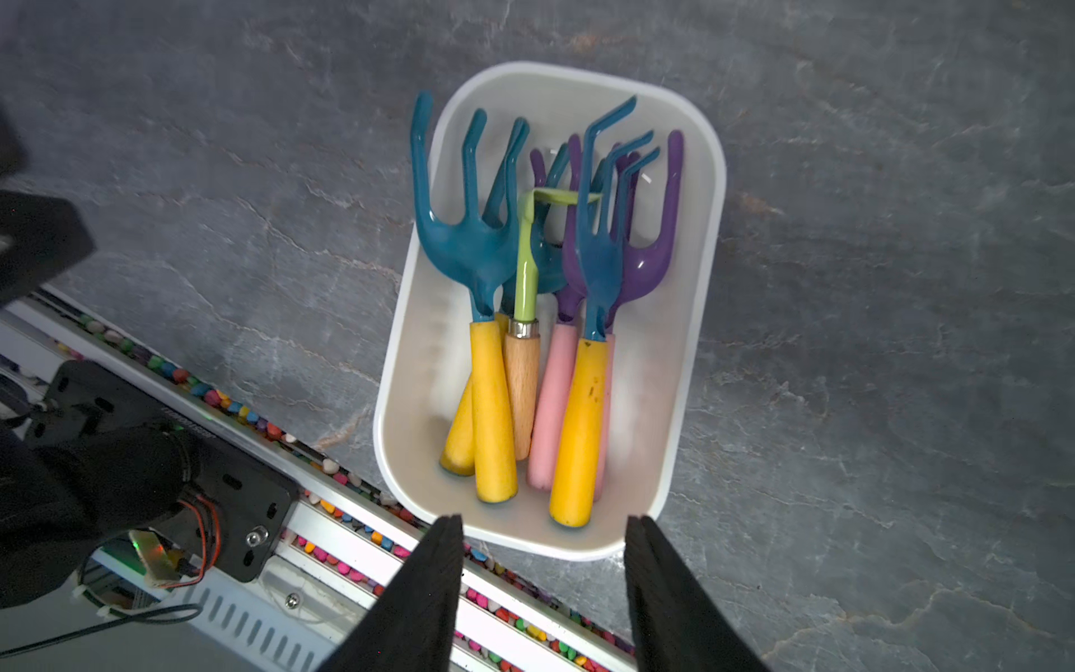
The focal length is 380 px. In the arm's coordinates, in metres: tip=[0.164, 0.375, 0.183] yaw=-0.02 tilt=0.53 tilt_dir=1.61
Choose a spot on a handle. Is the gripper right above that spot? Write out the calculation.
Handle: at (580, 437)
Spot straight below the gripper: (550, 426)
Offset right in the image: about 0.018 m
Offset up in the image: about -0.001 m
Image right, in the arm's axes = (cos(yaw), sin(yaw)) = (cos(-0.02), sin(-0.02)) = (1.000, -0.020)
Image up, in the arm's axes = (-sin(yaw), cos(yaw)) = (0.020, 1.000)
Move = offset right * image right + offset up * image up = 0.018 * (1.000, -0.020) + (-0.001) * (0.020, 1.000) = (0.018, -0.001) m
Goal = tip + move = (0.164, 0.375) + (0.018, -0.001) = (0.182, 0.374) m
Distance to move = sqrt(0.018^2 + (-0.001)^2) = 0.018 m
Lined up (within 0.02 m)? 0.018 < 0.02, so yes
